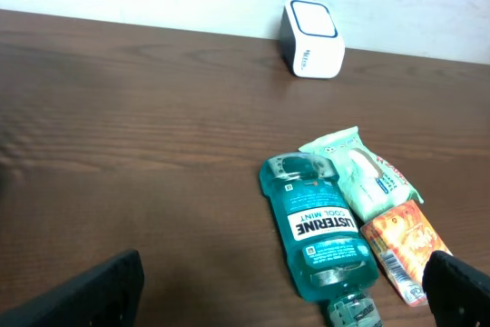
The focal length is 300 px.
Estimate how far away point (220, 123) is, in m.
0.358
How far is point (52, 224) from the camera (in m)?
0.225
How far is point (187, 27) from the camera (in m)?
0.531
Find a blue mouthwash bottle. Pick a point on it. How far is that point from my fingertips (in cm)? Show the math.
Where the fingertips would meet: pixel (278, 268), depth ≈ 9.5 cm
Blue mouthwash bottle: pixel (330, 259), depth ≈ 21.1 cm
Forward = object depth - fingertip depth = 21.1 - 9.5 = 11.6 cm
Right of the fingertips ≈ 3.6 cm
Down from the fingertips ≈ 3.5 cm
Straight-line distance = √(forward² + right² + down²) = √(11.6² + 3.6² + 3.5²) = 12.6 cm
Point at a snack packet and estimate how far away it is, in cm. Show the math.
Position in the image: (403, 239)
Edge pixels: (385, 271), (437, 234)
Span in pixels = √((437 - 385)² + (271 - 234)²) = 64 px
Real span ≈ 5.3 cm
Depth = focal length · real span / span in pixels = 300 · 5.3 / 64 = 24.8 cm
